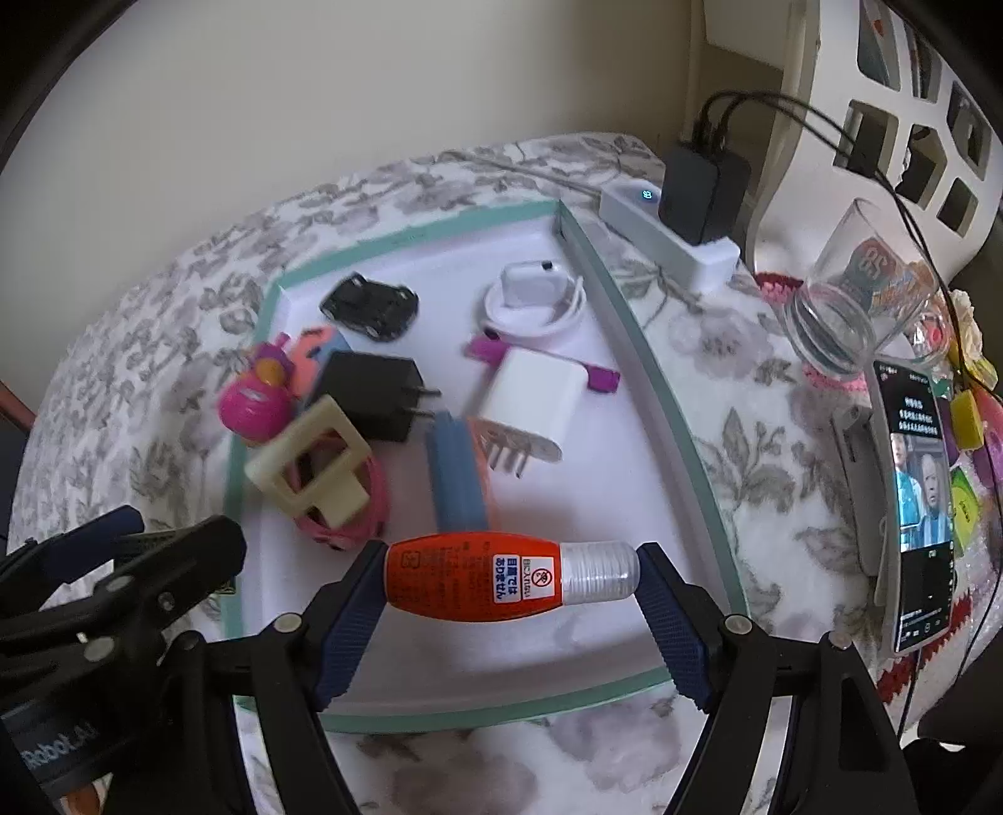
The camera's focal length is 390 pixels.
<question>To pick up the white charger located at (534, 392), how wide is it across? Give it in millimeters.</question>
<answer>39 mm</answer>
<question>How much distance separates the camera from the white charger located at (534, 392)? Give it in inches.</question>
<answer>6.6 in</answer>
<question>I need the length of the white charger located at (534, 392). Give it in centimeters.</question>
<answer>5.7 cm</answer>
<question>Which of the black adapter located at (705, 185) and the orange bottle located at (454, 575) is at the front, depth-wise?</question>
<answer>the orange bottle</answer>
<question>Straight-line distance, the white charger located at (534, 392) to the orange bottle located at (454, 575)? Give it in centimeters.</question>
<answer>9.3 cm</answer>
